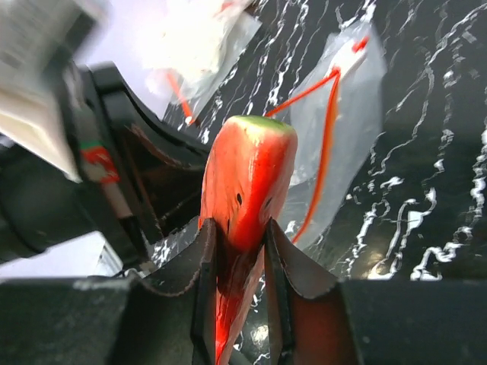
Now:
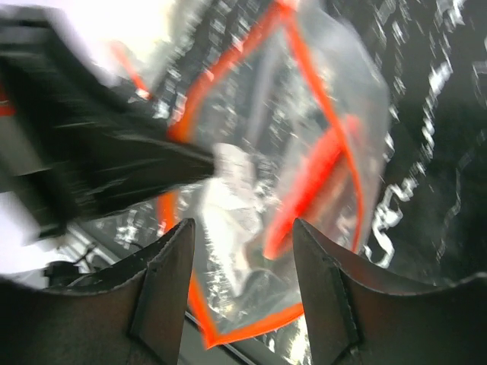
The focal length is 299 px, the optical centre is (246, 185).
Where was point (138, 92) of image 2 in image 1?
[186, 118]
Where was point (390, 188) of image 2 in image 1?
[429, 244]
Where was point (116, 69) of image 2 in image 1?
[169, 96]
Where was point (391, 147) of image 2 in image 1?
[432, 198]
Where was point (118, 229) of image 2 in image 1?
[154, 247]
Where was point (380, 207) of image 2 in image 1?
[415, 264]
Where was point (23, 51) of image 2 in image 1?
moved
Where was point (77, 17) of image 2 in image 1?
[138, 48]
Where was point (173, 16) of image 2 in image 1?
[222, 47]
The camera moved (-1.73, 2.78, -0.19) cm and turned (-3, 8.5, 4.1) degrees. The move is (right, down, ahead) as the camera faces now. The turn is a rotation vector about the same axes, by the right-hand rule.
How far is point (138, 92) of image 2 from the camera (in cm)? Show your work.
In image 1: (186, 118)
Lens distortion: small
With the camera's turn undone = (186, 118) rotated by (3, -8.5, -4.1) degrees = (131, 104)
Shift in y = 104 - 92 = 12 px
Pixels from centre = 104 - 185 = -81 px
Depth = (focal length · move down - pixels from centre · move ahead) / shift = (299 · 2.78 - (-81) · (-0.19)) / 12 = (831.22 - 15.39) / 12 = 815.83 / 12 = 68.0 cm
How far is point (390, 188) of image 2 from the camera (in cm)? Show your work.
In image 1: (429, 244)
Lens distortion: small
With the camera's turn undone = (429, 244) rotated by (3, -8.5, -4.1) degrees = (374, 214)
Shift in y = 214 - 188 = 26 px
Pixels from centre = 214 - 185 = 29 px
Depth = (focal length · move down - pixels from centre · move ahead) / shift = (299 · 2.78 - 29 · (-0.19)) / 26 = (831.22 - (-5.51)) / 26 = 836.73 / 26 = 32.2 cm
